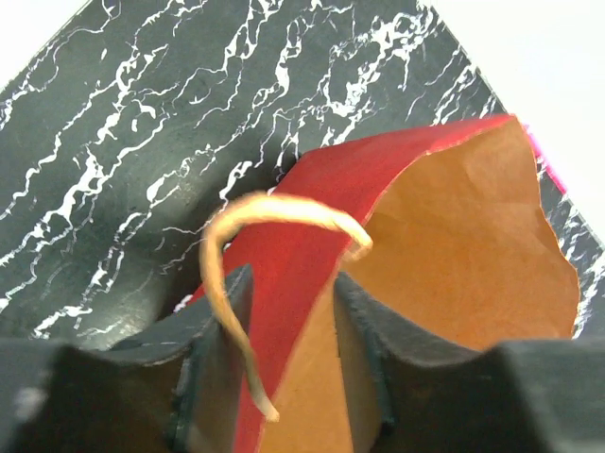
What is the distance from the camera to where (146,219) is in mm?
369

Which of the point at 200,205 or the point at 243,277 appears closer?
the point at 243,277

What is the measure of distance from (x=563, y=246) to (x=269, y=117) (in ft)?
1.89

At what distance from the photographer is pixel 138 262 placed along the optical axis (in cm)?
36.9

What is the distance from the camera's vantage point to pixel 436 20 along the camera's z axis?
0.50 meters

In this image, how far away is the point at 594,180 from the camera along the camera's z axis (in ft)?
1.99

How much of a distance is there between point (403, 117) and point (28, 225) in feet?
1.43

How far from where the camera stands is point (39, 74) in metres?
0.32

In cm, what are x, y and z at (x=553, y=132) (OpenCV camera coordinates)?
(40.3, -15.1, 57.2)

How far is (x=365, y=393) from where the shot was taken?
8.3 centimetres

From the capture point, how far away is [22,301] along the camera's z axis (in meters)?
0.33

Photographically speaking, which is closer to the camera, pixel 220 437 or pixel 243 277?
pixel 220 437

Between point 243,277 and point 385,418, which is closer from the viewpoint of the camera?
point 385,418

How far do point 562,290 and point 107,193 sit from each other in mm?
375

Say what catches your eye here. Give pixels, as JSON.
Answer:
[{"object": "thin brown cord handle", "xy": [246, 219]}]

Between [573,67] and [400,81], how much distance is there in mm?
226

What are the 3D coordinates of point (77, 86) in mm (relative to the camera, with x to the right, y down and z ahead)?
(-201, -131, 336)

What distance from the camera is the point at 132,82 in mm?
354
